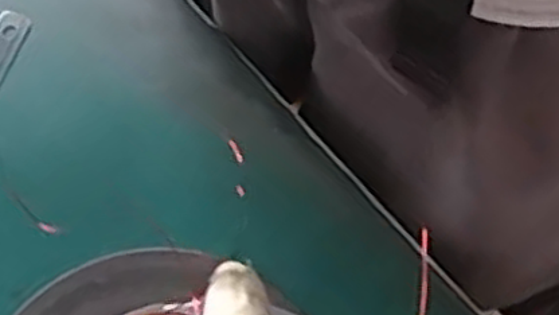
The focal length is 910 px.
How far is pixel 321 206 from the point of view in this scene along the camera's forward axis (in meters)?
0.505

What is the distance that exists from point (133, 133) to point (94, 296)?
9.7 centimetres

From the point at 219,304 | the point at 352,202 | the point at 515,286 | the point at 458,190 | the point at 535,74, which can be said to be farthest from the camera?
the point at 515,286

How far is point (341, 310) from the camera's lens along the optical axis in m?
0.473

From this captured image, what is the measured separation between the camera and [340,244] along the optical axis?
0.494 m

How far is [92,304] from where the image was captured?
0.468 metres

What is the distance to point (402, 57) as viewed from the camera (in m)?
0.386

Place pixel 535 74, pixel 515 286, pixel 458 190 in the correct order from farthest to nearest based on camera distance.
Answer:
pixel 515 286, pixel 458 190, pixel 535 74

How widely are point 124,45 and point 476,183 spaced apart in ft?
0.722

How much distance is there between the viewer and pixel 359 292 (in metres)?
0.478

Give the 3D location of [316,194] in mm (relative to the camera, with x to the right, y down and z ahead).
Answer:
(20, 21, 508)

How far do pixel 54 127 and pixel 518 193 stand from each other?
25.5 cm

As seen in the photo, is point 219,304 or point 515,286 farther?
point 515,286

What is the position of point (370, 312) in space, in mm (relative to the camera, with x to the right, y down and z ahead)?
(46, 80, 471)

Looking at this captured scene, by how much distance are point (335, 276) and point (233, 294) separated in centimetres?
18.9

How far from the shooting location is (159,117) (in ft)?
1.698

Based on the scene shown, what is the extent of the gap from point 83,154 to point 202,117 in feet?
0.231

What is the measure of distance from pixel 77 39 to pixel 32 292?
14.9cm

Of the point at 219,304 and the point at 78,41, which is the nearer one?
the point at 219,304

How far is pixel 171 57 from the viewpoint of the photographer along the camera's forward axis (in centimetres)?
52.7

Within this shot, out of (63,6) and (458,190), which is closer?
(458,190)

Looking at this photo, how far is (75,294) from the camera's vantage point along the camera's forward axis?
469 millimetres

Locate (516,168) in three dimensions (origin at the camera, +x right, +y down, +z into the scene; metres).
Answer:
(0.109, 0.005, 0.422)
